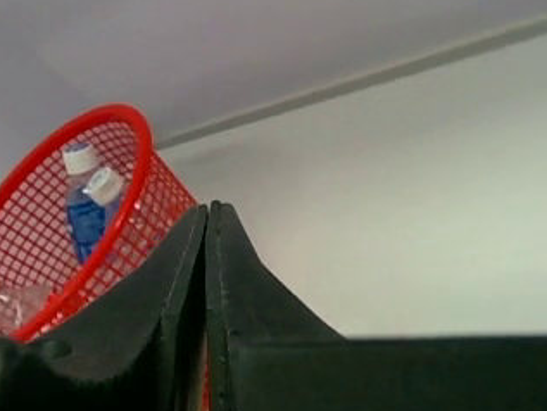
Under 20 in from the camera, the surface at (x=49, y=156)? -> No.
The surface at (x=94, y=296) is how far from the surface at (x=133, y=313)? Round it. -> 16 in.
How far away does the surface at (x=211, y=19) sit from the point where this was shot? Round it. -> 31 in.
At what distance from the camera does the surface at (x=94, y=296) appear? Round it. -> 19 in.
